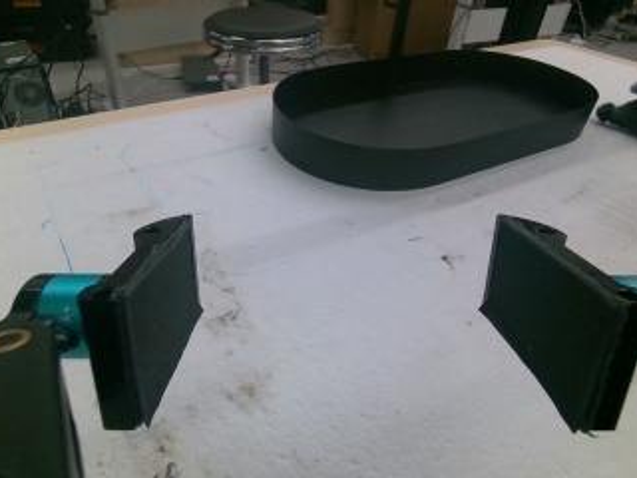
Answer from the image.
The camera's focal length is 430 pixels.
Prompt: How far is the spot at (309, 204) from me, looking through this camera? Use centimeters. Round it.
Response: 27 centimeters

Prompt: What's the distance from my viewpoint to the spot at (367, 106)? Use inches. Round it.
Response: 15 inches

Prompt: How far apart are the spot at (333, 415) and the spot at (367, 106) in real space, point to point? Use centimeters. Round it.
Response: 30 centimeters

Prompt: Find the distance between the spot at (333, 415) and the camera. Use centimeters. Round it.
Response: 16 centimeters

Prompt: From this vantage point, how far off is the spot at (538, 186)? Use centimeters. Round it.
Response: 30 centimeters

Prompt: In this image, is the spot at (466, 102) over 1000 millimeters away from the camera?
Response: No

